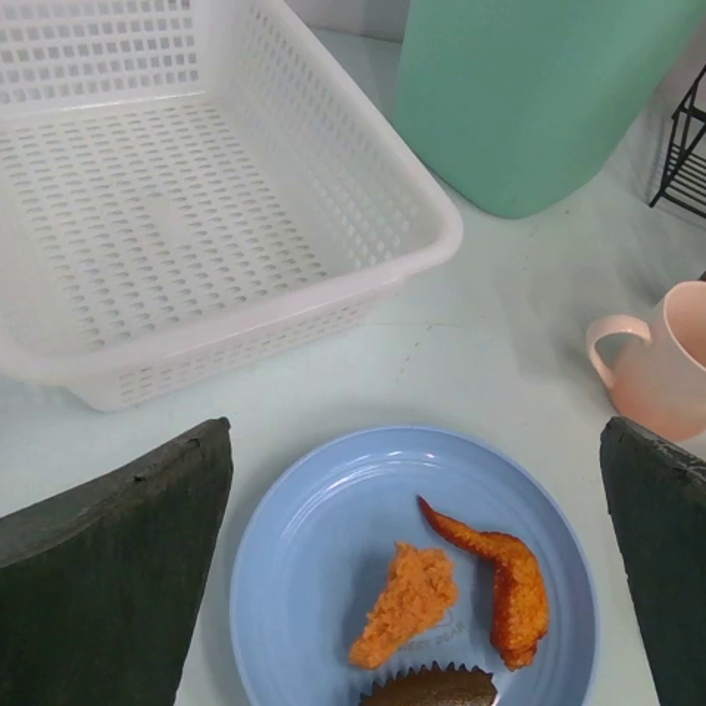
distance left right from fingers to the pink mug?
right 16.4 cm
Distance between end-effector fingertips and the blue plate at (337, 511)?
23.3 cm
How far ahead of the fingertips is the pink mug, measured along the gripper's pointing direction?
17.2 cm
